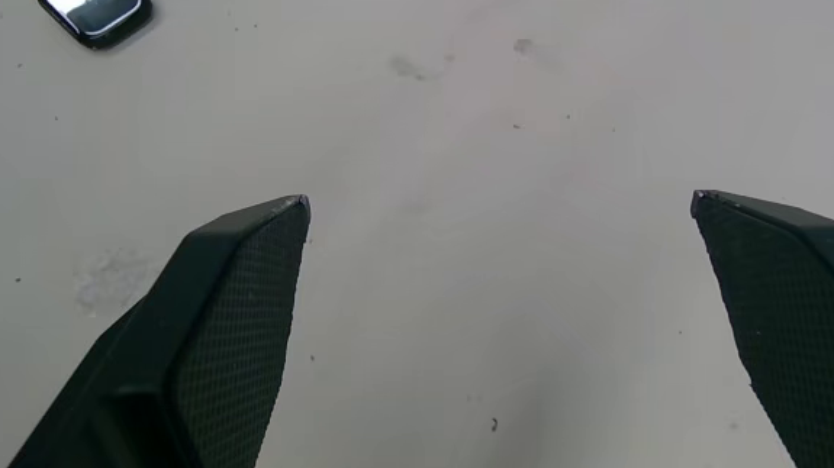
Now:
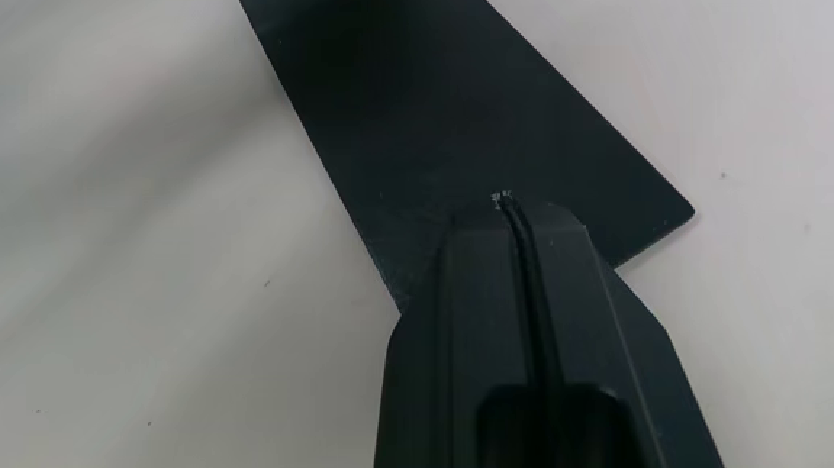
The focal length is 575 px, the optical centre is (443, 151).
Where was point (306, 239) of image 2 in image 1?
out of view
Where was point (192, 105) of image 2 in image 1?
out of view
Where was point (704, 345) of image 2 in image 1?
out of view
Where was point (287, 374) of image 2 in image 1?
out of view
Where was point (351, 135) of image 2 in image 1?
out of view
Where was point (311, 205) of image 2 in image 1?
out of view
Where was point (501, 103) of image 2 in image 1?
out of view
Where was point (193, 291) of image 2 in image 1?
out of view
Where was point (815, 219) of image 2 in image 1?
out of view
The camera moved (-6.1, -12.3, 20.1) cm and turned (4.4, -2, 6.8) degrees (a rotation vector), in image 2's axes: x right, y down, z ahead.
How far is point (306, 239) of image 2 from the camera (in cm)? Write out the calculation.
Match in image 1: out of view, so can't triangulate
Depth ≈ 10.8 cm
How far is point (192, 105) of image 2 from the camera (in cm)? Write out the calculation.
Match in image 1: out of view, so can't triangulate
Depth ≈ 13.0 cm
